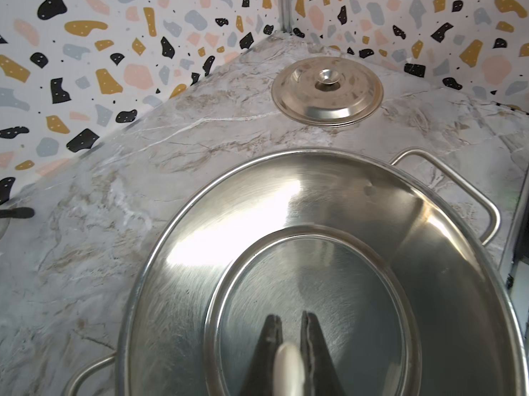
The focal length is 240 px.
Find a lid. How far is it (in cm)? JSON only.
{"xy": [326, 91], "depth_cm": 54.4}
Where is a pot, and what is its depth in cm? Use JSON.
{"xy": [317, 230], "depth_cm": 35.3}
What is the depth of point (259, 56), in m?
0.668
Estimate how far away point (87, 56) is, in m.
0.449
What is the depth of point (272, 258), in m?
0.346
